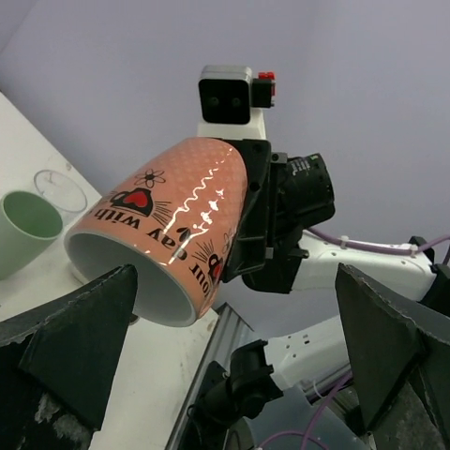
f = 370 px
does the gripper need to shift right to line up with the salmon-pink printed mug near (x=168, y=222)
Nope

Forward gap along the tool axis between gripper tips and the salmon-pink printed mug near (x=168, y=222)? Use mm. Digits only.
23

